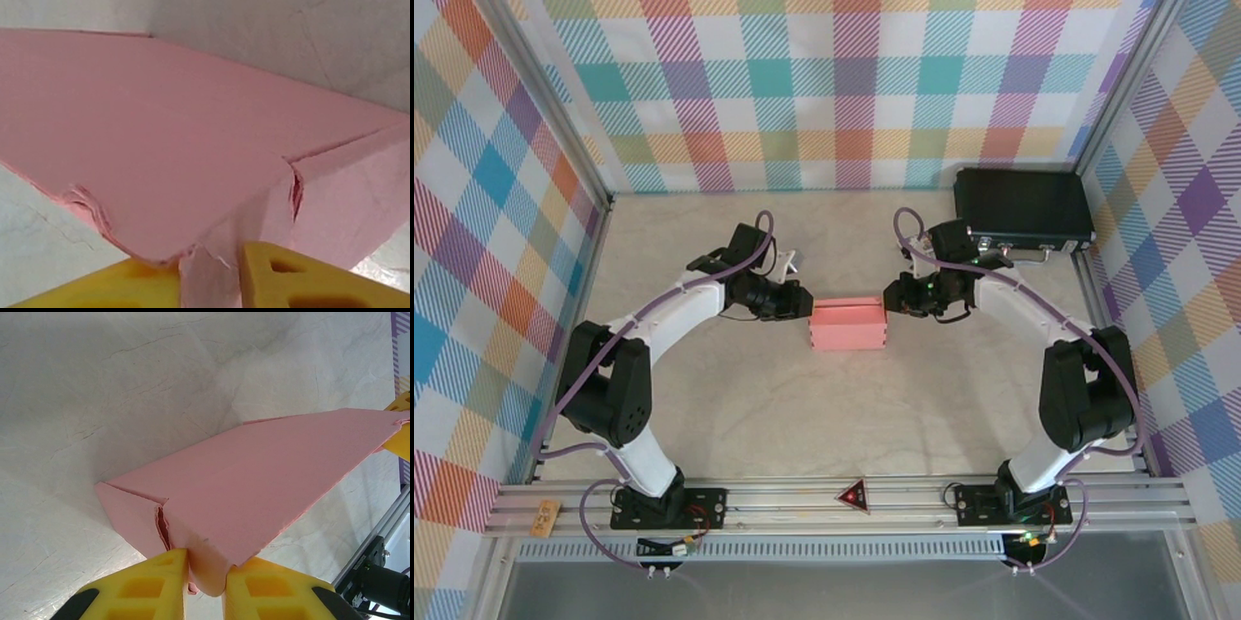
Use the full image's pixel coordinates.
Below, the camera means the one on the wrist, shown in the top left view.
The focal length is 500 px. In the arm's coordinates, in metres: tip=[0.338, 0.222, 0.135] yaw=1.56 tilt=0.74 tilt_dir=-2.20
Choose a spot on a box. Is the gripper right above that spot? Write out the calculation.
Box: pixel (136, 132)
Where the gripper would land: (213, 270)
Error right in the image: about -0.029 m
Error up in the image: about 0.023 m
Image right, in the arm's axes = (cos(yaw), sin(yaw)) = (cos(1.56), sin(1.56)) = (0.011, 1.000)
Image up, in the arm's axes = (-sin(yaw), cos(yaw)) = (-1.000, 0.011)
Move = error right * image right + error up * image up = -0.029 * (0.011, 1.000) + 0.023 * (-1.000, 0.011) = (-0.023, -0.029) m
Goal = tip + move = (0.338, 0.222) + (-0.023, -0.029) = (0.315, 0.193) m
Length of the move = sqrt((-0.023)^2 + (-0.029)^2) = 0.037 m
Lined up (within 0.02 m)? 0.037 >= 0.02, so no
